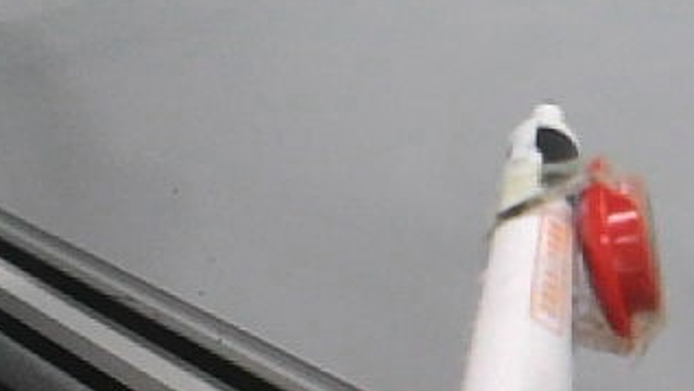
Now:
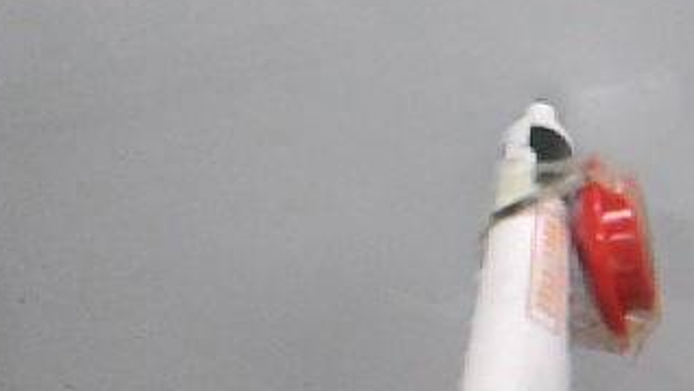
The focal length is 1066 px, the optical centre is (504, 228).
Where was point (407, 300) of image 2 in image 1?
[502, 199]
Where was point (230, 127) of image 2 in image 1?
[366, 60]
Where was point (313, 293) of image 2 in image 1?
[426, 192]
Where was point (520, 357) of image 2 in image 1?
moved
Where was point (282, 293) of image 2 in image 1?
[401, 191]
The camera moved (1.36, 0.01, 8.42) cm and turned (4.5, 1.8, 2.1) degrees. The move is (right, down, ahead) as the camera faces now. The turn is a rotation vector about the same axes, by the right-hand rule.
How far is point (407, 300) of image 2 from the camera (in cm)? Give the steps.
In image 1: (502, 199)
Lens distortion: small
Without the rotation = (502, 199) rotated by (-4.5, -1.8, -2.1) degrees = (469, 283)
Shift in x = 469 − 407 = 62 px
Pixels from centre = 469 − 504 = -35 px
Depth = (focal length × move right − pixels from centre × move ahead) / shift = (1066 × 1.36 − (-35) × 8.42) / 62 = (1449.76 − (-294.7)) / 62 = 1744.46 / 62 = 28.1 cm
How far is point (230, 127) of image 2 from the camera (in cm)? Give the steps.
In image 1: (366, 60)
Lens distortion: small
Without the rotation = (366, 60) rotated by (-4.5, -1.8, -2.1) degrees = (329, 150)
Shift in x = 329 − 230 = 99 px
Pixels from centre = 329 − 504 = -175 px
Depth = (focal length × move right − pixels from centre × move ahead) / shift = (1066 × 1.36 − (-175) × 8.42) / 99 = (1449.76 − (-1473.5)) / 99 = 2923.26 / 99 = 29.5 cm
